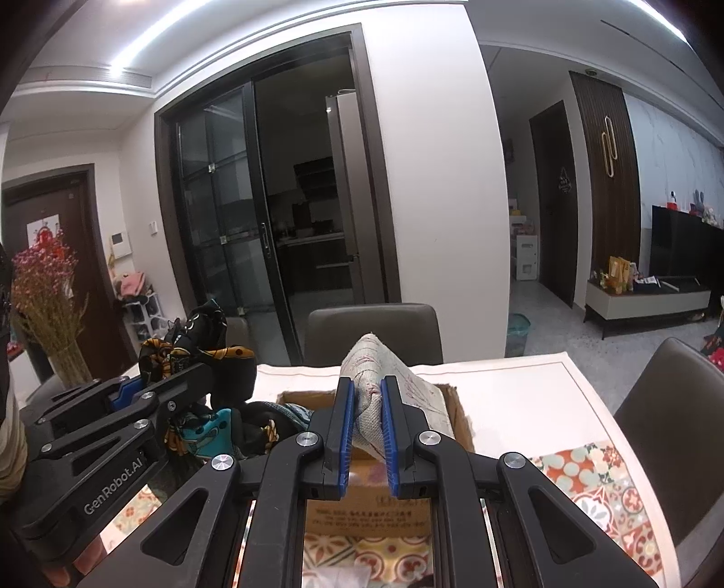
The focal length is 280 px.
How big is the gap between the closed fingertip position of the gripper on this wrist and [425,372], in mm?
520

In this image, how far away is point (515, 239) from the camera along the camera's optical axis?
3.117m

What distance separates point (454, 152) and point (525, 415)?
47.12 inches

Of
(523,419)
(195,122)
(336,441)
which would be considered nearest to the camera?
(336,441)

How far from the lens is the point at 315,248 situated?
3.466 meters

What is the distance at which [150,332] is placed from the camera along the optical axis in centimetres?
167.1

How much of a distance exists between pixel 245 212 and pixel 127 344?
58.13 inches

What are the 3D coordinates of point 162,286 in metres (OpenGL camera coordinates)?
(-1.562, 0.198, -1.721)

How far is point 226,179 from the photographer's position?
146.4 centimetres

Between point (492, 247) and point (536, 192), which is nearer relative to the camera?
point (492, 247)

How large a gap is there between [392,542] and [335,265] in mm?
3370

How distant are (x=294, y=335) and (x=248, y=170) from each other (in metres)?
1.108

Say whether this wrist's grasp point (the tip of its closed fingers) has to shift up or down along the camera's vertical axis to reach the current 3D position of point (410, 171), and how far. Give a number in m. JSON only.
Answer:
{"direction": "up", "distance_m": 0.713}

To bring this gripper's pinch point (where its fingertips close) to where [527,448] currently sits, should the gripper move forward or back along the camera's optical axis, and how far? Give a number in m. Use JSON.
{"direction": "forward", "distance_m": 0.232}

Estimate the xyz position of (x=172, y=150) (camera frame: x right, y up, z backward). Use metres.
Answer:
(-1.401, 1.163, -1.396)

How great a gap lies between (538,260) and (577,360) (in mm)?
1925

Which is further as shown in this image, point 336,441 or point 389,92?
point 389,92

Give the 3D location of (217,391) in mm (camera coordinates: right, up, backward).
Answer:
(-99, -53, -162)

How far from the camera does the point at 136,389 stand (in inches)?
4.35

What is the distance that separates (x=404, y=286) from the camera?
144.8cm

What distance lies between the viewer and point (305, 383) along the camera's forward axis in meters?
0.641

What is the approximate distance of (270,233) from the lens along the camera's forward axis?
154.8 centimetres

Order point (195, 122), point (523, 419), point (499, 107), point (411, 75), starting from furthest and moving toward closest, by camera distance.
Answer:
point (499, 107)
point (195, 122)
point (411, 75)
point (523, 419)

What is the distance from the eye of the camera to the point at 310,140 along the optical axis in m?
3.071

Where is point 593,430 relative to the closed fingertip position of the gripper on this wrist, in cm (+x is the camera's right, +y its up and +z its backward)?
(40.3, -17.6, -21.1)

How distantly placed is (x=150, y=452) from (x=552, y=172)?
3461 mm

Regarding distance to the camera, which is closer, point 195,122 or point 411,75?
point 411,75
